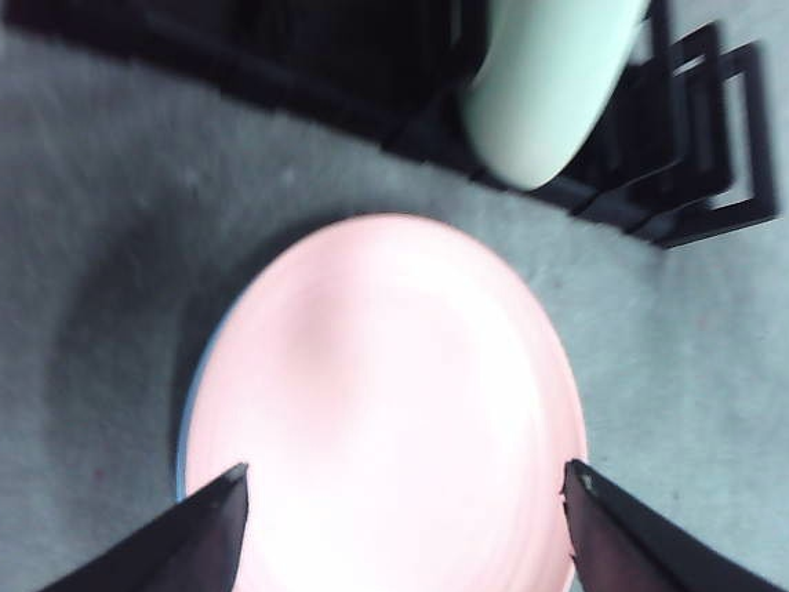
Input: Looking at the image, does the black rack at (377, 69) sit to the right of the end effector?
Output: Nope.
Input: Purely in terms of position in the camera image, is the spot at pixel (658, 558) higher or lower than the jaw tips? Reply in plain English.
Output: The spot at pixel (658, 558) is lower in the camera image.
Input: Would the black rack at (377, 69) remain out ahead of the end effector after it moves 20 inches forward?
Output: Nope.
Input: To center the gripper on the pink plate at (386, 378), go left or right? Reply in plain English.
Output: Left for the pink plate at (386, 378).
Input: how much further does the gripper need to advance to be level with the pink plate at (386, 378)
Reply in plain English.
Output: About 6.0 inches along the axis.
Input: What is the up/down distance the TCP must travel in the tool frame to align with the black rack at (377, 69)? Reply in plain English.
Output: Looks like 3.3 inches up.
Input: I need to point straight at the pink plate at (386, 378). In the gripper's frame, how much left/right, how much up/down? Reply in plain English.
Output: Move 0.4 inches left and 1.9 inches down.
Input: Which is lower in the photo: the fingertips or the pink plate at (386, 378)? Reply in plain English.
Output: The fingertips are lower in the photo.
